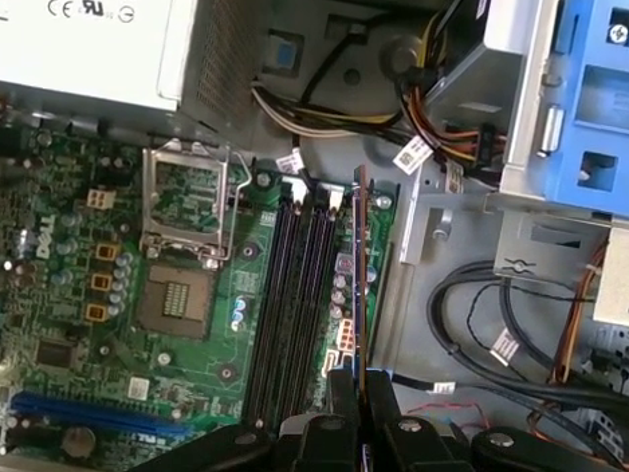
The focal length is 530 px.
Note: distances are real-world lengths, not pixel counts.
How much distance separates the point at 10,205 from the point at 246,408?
186 mm

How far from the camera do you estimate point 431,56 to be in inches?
10.61

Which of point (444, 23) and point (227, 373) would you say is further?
point (227, 373)

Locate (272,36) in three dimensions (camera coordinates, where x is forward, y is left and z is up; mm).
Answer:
(316, 25, 120)

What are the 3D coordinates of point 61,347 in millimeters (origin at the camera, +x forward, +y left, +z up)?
(321, 152, -67)

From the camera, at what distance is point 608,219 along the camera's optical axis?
0.167 m

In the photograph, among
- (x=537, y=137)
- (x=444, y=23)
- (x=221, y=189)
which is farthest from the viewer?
(x=221, y=189)

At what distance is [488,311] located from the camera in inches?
12.75

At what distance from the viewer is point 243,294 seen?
31.7 centimetres

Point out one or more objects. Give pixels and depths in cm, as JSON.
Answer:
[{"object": "square silver processor socket", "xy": [181, 298], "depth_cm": 31.8}]

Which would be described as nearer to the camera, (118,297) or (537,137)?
(537,137)

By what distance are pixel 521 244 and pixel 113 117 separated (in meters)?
0.211

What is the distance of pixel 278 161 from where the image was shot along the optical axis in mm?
316

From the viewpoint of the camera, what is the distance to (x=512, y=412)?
325mm

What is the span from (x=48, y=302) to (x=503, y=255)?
0.865 ft

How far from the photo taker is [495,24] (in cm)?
16.4

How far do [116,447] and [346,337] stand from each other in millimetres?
157

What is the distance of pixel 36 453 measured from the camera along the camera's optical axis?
32.5 centimetres
